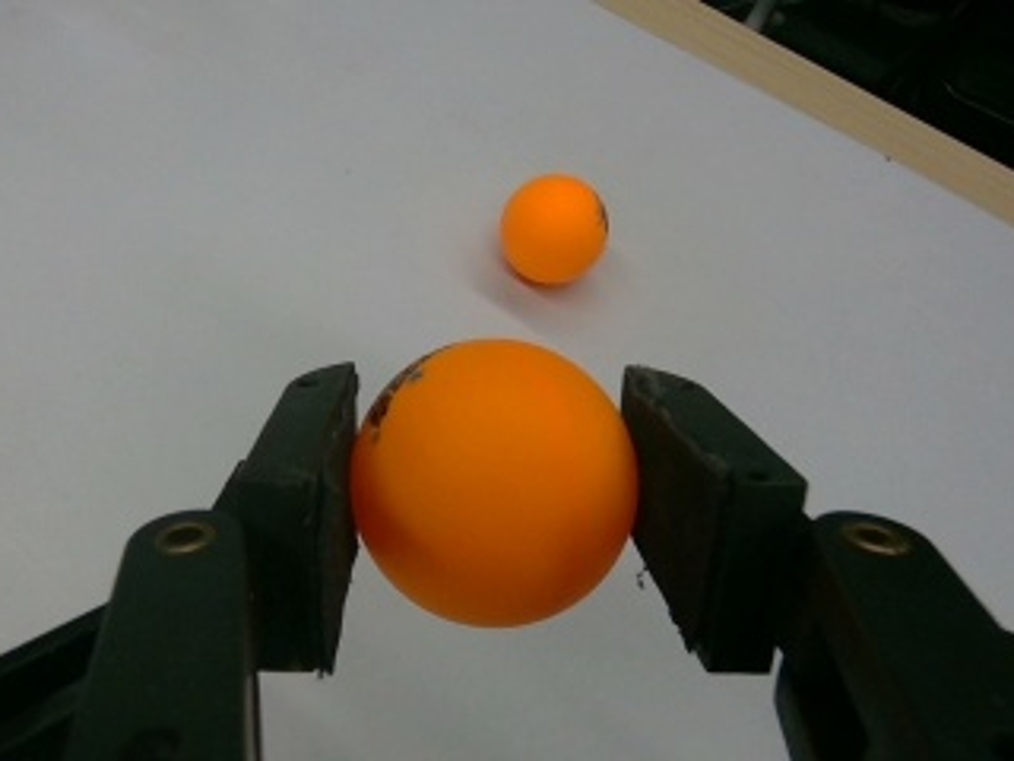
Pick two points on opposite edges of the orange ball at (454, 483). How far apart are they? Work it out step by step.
Actual size ≈ 3.4 cm
Edges: (353, 483), (635, 483)
Size in pixels = 635 − 353 = 282 px
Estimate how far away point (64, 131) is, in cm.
27.6
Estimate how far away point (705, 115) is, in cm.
33.9
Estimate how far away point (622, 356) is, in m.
0.26
